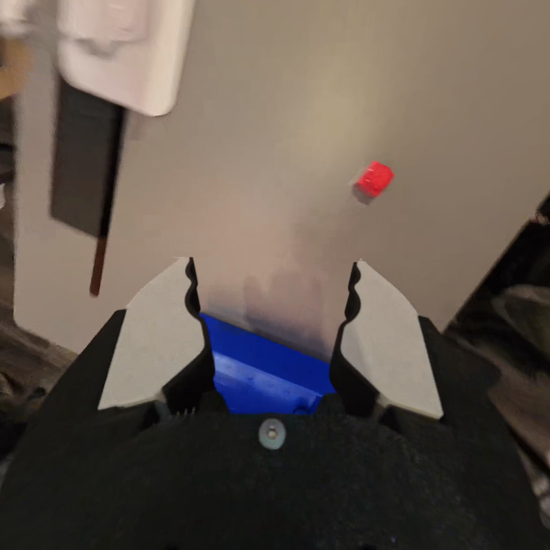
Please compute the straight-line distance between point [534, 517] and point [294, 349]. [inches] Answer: 15.3 inches
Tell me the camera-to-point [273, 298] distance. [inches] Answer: 15.7 inches
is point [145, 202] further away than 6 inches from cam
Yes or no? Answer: yes
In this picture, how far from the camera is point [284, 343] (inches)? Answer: 16.5 inches
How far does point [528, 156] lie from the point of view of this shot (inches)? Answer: 11.5 inches
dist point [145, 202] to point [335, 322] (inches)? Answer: 14.7 inches
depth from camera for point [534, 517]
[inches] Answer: 1.7 inches
